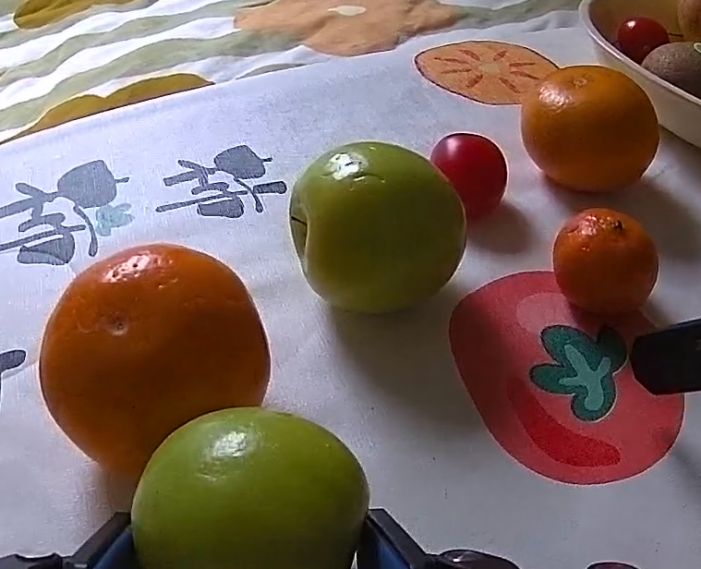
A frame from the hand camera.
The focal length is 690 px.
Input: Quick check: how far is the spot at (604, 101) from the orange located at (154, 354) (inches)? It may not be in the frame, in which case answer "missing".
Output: 7.9 in
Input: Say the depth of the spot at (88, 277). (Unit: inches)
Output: 6.6 in
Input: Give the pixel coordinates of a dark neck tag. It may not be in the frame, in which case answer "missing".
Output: missing
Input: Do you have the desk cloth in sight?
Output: Yes
